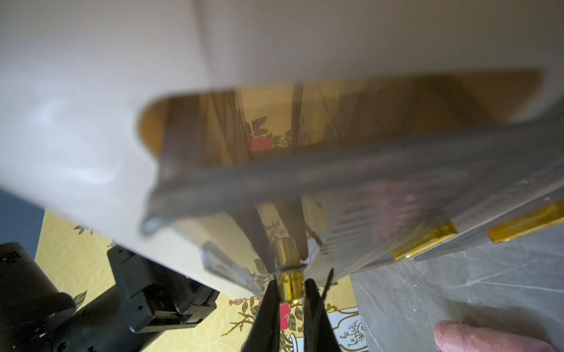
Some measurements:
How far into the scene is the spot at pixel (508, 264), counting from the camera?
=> Estimated at 184 mm.
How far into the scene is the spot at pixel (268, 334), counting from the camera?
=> Estimated at 64 mm.
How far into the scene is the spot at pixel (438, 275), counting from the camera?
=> Estimated at 263 mm.
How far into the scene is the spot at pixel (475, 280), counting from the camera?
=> Estimated at 216 mm.
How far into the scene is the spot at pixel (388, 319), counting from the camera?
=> Estimated at 393 mm.
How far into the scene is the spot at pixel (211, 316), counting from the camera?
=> Estimated at 597 mm.
